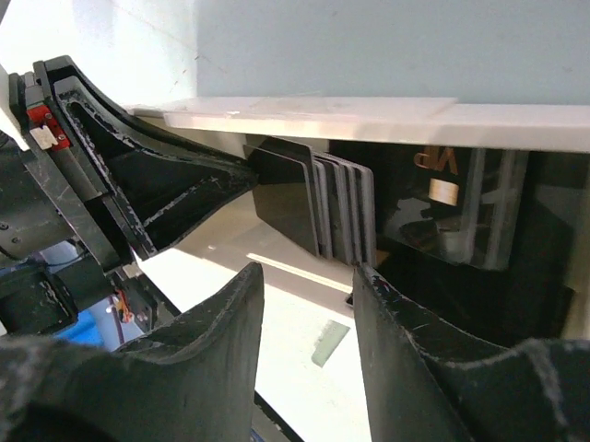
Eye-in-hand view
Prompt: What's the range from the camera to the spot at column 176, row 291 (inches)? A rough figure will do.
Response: 18

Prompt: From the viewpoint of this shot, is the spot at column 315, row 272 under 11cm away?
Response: no

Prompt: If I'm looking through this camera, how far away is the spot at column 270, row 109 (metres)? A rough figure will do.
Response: 0.20

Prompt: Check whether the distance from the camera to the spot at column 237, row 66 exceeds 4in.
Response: yes

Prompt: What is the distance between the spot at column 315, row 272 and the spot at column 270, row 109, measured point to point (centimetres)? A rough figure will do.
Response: 9

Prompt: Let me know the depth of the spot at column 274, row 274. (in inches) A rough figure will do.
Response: 9

